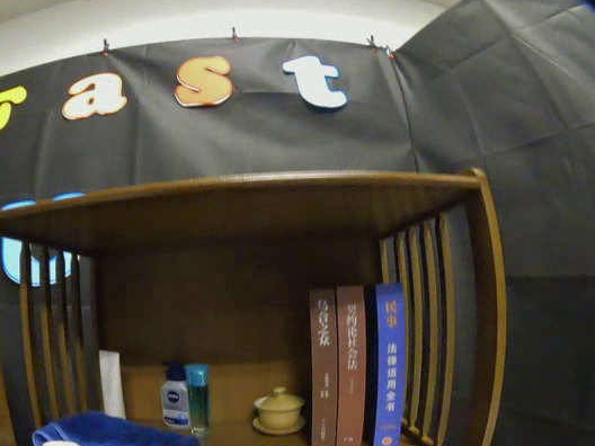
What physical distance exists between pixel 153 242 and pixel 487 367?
50.9cm

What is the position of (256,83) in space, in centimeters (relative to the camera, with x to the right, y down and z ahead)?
(-11.3, -58.3, 124.6)

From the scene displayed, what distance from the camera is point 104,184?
3.305ft

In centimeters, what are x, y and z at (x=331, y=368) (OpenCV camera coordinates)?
(5.5, 22.5, 47.3)

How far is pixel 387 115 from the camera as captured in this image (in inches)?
50.07

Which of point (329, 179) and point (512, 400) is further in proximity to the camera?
point (512, 400)

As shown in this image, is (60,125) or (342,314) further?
(60,125)

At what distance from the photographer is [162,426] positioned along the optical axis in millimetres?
527

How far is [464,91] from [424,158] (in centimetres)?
32.9

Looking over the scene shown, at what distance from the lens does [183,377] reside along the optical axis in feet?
1.780

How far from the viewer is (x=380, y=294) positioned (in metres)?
0.497

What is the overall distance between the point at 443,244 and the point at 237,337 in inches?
15.77

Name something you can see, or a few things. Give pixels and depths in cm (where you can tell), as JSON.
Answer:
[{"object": "white-and-blue bottle", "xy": [177, 398], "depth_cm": 53.2}, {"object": "lidded beige cup", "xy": [277, 409], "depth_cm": 50.7}, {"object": "wooden cabinet", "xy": [233, 223]}]

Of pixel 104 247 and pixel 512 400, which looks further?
pixel 512 400

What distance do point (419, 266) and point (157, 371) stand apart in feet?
1.661

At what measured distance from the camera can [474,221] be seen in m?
0.370

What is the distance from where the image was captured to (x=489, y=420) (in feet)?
0.969

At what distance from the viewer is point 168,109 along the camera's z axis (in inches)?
45.16
